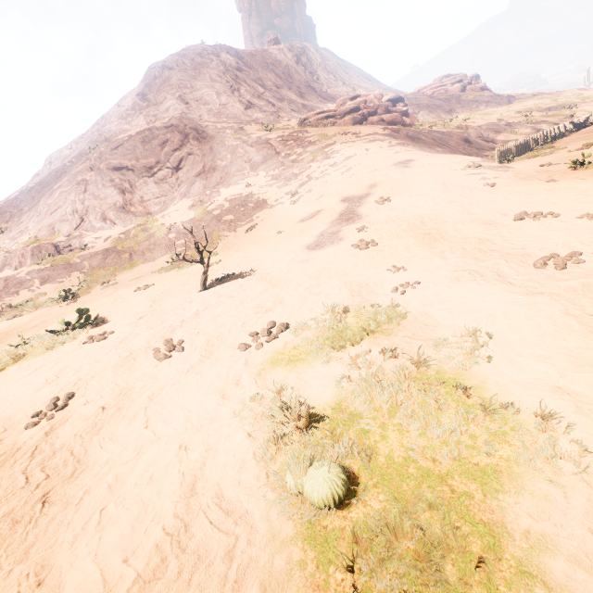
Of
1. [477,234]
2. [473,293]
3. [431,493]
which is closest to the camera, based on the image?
[431,493]

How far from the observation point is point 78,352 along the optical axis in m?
6.72

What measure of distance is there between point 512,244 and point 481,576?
5.92 m

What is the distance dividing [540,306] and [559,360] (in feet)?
3.82

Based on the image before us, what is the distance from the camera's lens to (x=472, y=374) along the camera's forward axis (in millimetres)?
2945

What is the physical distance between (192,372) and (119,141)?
2970cm

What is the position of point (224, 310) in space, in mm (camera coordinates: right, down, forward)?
(-1618, 324, 6680)

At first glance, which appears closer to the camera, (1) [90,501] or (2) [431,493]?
(2) [431,493]

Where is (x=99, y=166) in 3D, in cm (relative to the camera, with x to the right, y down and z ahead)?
(-1664, -1100, 2506)

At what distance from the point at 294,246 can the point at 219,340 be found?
607 cm

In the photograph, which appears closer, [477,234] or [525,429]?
[525,429]

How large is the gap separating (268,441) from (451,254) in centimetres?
530

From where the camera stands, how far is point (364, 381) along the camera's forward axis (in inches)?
120

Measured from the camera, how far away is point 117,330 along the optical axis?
24.8 ft

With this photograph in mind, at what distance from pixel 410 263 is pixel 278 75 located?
59.0 meters

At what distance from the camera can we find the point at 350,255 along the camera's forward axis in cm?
808

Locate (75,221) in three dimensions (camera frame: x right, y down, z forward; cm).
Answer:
(-1686, -569, 2262)

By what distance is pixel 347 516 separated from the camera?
6.75 ft

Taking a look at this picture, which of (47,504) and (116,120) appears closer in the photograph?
(47,504)

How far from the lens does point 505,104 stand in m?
50.3

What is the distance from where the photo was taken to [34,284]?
17.5 m

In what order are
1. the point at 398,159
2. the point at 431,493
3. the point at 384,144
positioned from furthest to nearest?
1. the point at 384,144
2. the point at 398,159
3. the point at 431,493

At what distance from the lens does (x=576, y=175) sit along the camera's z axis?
1008 centimetres
